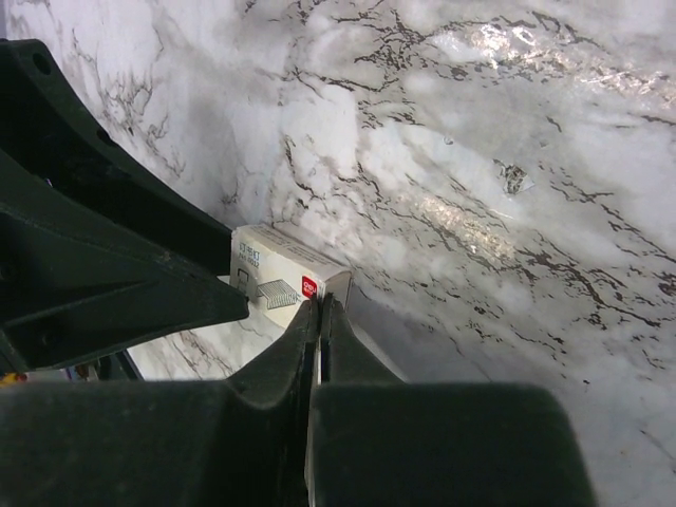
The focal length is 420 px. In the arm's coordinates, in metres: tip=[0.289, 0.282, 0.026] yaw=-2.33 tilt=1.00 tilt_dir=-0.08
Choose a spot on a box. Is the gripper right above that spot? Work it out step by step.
Box: at (276, 269)
Spot straight below the gripper: (347, 303)
Gap right in the image ≈ -0.022 m
Gap up in the image ≈ 0.012 m
Image right, in the arm's axes = (cos(yaw), sin(yaw)) = (cos(-2.33), sin(-2.33)) = (-0.688, -0.725)
Image up, in the arm's axes = (-sin(yaw), cos(yaw)) = (0.725, -0.688)
Move = gap right · image right + gap up · image up = -0.022 · (-0.688, -0.725) + 0.012 · (0.725, -0.688) = (0.024, 0.008) m
Target = tip + move = (0.289, 0.282) + (0.024, 0.008) = (0.313, 0.290) m
Length of the move = √(0.024² + 0.008²) = 0.025 m
Lined up (within 0.02 m)? 0.025 ≥ 0.02, so no
